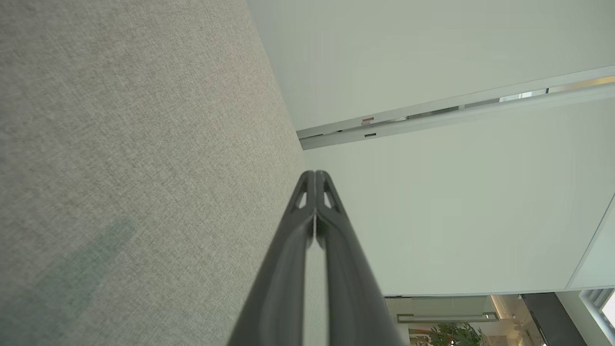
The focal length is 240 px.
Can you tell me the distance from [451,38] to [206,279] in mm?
696

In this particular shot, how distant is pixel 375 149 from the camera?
756 millimetres

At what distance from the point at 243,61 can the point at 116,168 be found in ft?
0.667

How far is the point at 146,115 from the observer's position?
153 mm

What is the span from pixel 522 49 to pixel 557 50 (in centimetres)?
8.8

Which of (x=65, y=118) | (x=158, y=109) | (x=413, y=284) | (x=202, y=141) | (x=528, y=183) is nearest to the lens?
(x=65, y=118)

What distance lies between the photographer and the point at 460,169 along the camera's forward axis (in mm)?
758

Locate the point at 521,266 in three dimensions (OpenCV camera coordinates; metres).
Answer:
(0.910, 0.451, 0.972)

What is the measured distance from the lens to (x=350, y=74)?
64.0 cm

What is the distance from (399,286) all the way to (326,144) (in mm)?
850

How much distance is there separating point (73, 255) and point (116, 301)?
35 millimetres

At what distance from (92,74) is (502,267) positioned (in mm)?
1385

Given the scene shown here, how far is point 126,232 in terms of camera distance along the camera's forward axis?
0.430 ft

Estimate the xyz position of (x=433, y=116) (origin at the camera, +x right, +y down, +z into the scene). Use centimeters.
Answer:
(35.6, -13.6, 67.6)

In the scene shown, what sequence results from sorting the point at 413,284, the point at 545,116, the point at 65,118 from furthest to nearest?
the point at 413,284 → the point at 545,116 → the point at 65,118

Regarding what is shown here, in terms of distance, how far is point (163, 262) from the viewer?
0.488 feet

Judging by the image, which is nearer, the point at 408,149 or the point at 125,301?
the point at 125,301

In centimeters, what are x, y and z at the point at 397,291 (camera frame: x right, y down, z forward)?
(43.4, 64.1, 114.6)

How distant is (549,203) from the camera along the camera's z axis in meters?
0.786

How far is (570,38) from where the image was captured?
0.528 metres

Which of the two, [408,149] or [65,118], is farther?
[408,149]

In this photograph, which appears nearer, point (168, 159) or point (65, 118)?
point (65, 118)

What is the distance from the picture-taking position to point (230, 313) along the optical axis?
0.637ft
